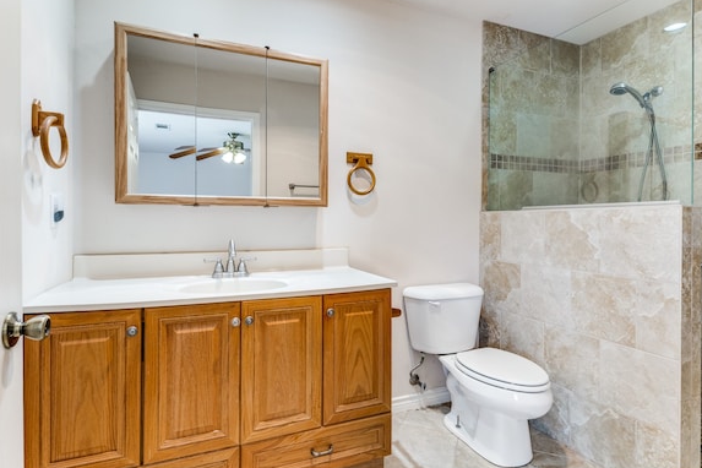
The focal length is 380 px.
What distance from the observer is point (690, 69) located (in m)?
1.62

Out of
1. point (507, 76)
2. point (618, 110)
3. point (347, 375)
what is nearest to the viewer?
point (347, 375)

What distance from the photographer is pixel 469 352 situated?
206 centimetres

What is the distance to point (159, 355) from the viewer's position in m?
1.26

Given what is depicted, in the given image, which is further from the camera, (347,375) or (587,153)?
(587,153)

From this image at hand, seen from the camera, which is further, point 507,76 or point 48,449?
point 507,76

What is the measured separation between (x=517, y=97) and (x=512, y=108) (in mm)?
69

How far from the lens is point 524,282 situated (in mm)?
2170

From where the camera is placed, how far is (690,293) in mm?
1509

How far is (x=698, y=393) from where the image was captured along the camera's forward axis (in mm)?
1549

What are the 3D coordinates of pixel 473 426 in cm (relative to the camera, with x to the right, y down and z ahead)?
(62, 98, 194)

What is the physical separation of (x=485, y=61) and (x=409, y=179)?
982 millimetres

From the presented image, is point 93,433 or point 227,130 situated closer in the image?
point 93,433

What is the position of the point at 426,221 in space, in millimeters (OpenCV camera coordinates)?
(462, -80, 2320)

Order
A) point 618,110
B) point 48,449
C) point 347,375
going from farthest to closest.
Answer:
point 618,110, point 347,375, point 48,449

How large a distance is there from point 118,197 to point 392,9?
1.78 m

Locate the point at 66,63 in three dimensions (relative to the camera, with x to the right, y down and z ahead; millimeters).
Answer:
(-1139, -686, 1523)

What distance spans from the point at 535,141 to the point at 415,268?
1.08 metres

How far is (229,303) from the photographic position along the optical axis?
1339 mm

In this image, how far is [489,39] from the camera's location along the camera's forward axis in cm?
248

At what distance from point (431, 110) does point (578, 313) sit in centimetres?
137

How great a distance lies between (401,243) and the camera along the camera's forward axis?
2.25m

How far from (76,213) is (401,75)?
1.79 meters
